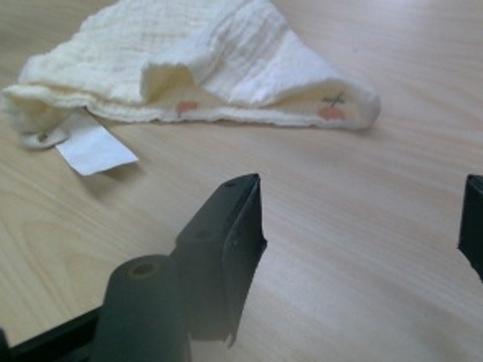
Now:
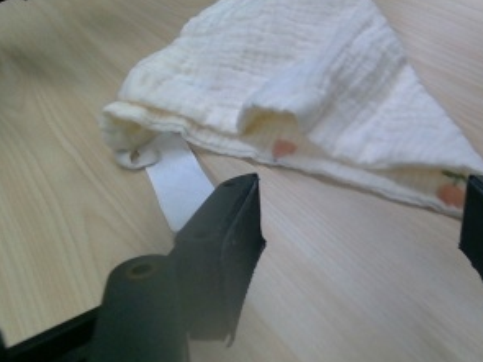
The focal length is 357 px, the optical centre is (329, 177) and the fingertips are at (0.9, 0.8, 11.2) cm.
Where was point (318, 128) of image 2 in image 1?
[212, 80]
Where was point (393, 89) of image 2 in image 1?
[278, 48]
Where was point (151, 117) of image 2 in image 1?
[54, 94]
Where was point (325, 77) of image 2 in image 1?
[212, 37]
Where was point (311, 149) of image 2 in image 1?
[211, 102]
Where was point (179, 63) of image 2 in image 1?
[81, 52]
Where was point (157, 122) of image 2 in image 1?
[62, 98]
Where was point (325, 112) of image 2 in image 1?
[217, 67]
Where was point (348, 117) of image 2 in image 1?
[240, 71]
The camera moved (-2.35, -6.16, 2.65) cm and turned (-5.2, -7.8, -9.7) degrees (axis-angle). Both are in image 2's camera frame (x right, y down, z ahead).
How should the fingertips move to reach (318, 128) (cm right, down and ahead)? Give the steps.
Match in image 1: (212, 80)
Lens distortion: small
With the camera's turn undone = (212, 80) rotated by (5.2, 7.8, 9.7) degrees = (281, 34)
Disparity in y = 34 - 128 = -94 px
Pixels from centre = 34 - 177 = -143 px
Depth = (focal length × move down - pixels from centre × move ahead) / disparity = (357 × (-6.16) - (-143) × 2.65) / (-94) = (-2199.12 - (-378.95)) / (-94) = -1820.17 / (-94) = 19.4 cm
Right of the camera = (x - centre x) × depth / focal length = (318 - 329) × 19.4 / 357 = -0.6 cm
Down from the camera = (y - centre y) × depth / focal length = (128 - 177) × 19.4 / 357 = -2.7 cm
Offset = (right, down, depth) - fingertips = (-0.6, -2.7, 19.4) - (0.9, 0.8, 11.2) = (-1.5, -3.5, 8.2) cm
Between the fingers? no
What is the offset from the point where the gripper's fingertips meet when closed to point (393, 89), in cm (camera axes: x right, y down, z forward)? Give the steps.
Match in image 1: (278, 48)
Lens distortion: small
With the camera's turn undone = (278, 48) rotated by (5.2, 7.8, 9.7) degrees = (352, 8)
Disparity in y = 8 - 89 = -81 px
Pixels from centre = 8 - 177 = -169 px
Depth = (focal length × move down - pixels from centre × move ahead) / disparity = (357 × (-6.16) - (-169) × 2.65) / (-81) = (-2199.12 - (-447.85)) / (-81) = -1751.27 / (-81) = 21.6 cm
Right of the camera = (x - centre x) × depth / focal length = (393 - 329) × 21.6 / 357 = 3.9 cm
Down from the camera = (y - centre y) × depth / focal length = (89 - 177) × 21.6 / 357 = -5.3 cm
Offset = (right, down, depth) - fingertips = (3.9, -5.3, 21.6) - (0.9, 0.8, 11.2) = (3.0, -6.1, 10.4) cm
Between the fingers? no
